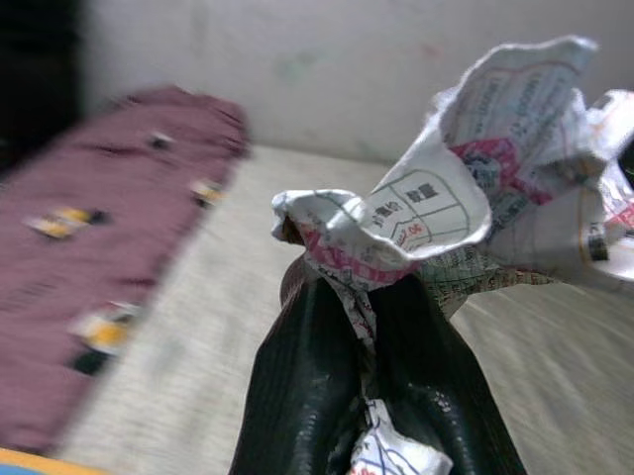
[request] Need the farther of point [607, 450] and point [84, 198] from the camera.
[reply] point [84, 198]
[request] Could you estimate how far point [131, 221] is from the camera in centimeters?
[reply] 80.7 cm
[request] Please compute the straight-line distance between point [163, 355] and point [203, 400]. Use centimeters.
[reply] 9.4 cm
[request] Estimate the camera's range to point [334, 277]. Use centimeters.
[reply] 6.6 cm
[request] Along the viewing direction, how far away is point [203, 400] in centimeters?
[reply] 51.1 cm
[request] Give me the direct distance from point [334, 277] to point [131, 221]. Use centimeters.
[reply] 83.1 cm
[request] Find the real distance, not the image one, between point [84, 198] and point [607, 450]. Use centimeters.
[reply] 99.7 cm
